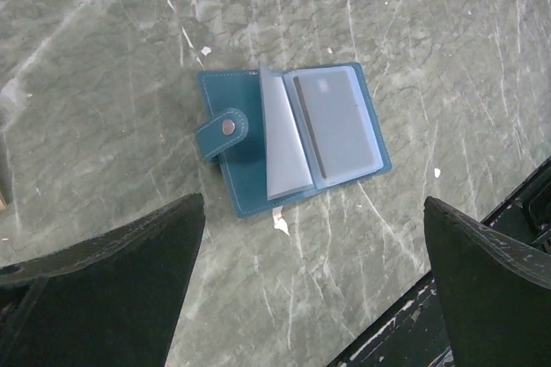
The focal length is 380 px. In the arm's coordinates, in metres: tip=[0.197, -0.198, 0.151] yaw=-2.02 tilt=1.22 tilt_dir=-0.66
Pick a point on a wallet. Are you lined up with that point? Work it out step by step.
Wallet: at (291, 138)
Going straight down, the gripper lands at: (217, 229)
Offset right in the image ~ 0.046 m
Offset up in the image ~ 0.071 m
Image right, in the arm's axes = (cos(yaw), sin(yaw)) = (cos(-2.02), sin(-2.02)) = (-0.434, -0.901)
Image up, in the arm's axes = (-sin(yaw), cos(yaw)) = (0.901, -0.434)
Move = offset right * image right + offset up * image up = 0.046 * (-0.434, -0.901) + 0.071 * (0.901, -0.434) = (0.044, -0.072) m
New position = tip + move = (0.197, -0.198) + (0.044, -0.072) = (0.241, -0.270) m
Distance to move = sqrt(0.044**2 + (-0.072)**2) = 0.084 m
Lined up (within 0.02 m)? 0.084 >= 0.02, so no
